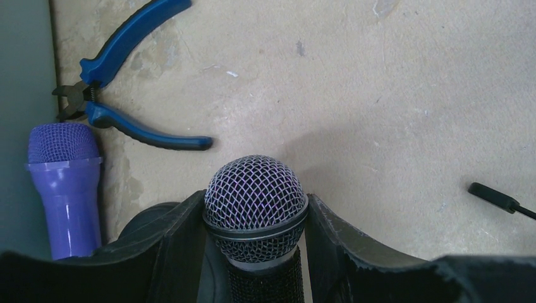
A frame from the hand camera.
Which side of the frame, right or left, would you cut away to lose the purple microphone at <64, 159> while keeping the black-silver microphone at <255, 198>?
left
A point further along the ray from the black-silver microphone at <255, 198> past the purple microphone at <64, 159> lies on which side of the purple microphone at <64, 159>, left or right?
left
